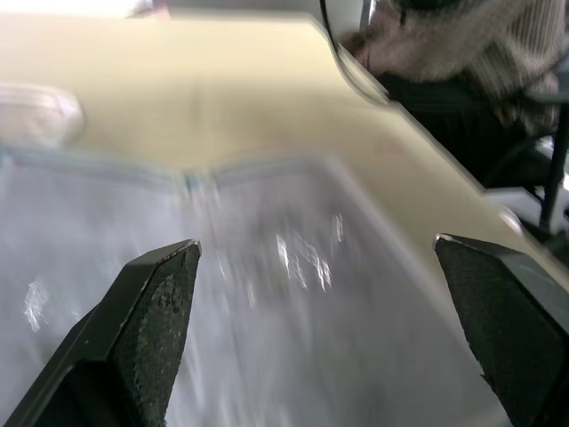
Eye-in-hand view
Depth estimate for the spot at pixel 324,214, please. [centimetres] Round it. 17
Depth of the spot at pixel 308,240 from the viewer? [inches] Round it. 6
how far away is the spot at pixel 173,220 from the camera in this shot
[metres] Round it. 0.17
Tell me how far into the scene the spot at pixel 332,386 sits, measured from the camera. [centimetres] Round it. 11
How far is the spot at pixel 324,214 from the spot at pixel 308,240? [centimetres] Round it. 2
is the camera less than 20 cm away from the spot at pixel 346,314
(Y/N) Y
